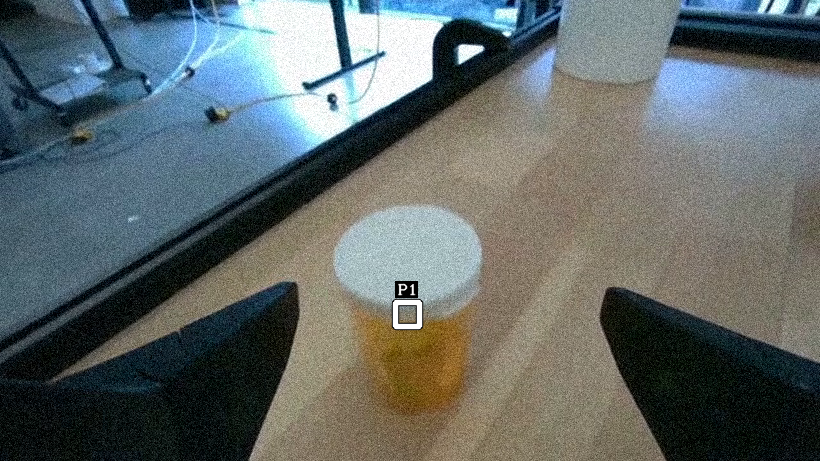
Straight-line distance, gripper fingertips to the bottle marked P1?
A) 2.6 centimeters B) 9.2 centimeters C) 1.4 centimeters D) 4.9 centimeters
C
